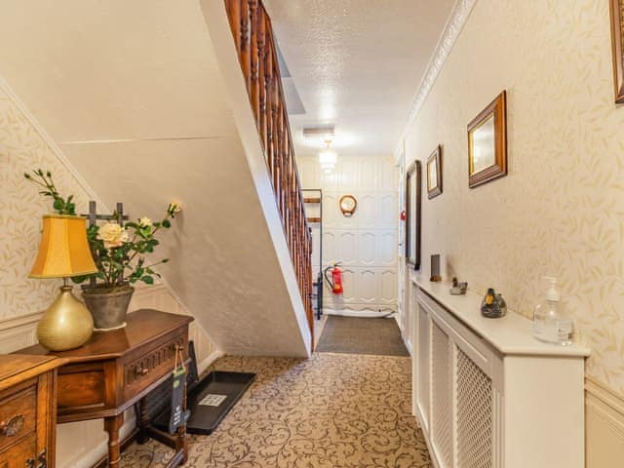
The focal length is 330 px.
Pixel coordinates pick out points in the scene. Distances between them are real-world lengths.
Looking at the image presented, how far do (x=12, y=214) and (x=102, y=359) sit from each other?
0.76 metres

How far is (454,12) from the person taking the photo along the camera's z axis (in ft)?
6.11

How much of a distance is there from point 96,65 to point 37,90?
353 millimetres

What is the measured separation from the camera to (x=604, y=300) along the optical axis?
2.77 ft

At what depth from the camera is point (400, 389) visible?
8.72 ft

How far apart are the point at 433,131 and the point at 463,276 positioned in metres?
1.27

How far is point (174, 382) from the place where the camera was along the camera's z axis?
5.51 feet

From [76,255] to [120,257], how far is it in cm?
30

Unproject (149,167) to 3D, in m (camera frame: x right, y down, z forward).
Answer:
(-0.86, -0.35, 1.72)

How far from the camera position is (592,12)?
0.87 metres

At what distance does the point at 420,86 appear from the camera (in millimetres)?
2748

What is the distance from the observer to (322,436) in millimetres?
2070

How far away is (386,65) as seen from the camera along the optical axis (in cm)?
245

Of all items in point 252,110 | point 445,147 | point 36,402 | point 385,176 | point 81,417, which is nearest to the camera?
point 36,402

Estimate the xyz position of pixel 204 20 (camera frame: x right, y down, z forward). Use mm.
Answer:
(-381, -754, 1155)

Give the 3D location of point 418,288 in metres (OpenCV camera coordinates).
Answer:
(0.69, 0.35, 2.10)

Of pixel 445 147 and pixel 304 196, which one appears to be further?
pixel 304 196

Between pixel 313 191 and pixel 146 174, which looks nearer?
pixel 146 174

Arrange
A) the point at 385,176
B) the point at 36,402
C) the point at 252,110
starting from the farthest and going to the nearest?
1. the point at 385,176
2. the point at 252,110
3. the point at 36,402

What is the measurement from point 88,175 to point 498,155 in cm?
208

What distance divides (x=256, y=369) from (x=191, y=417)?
0.85 meters

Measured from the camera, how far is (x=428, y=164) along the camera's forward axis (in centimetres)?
271

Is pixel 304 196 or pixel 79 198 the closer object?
pixel 79 198
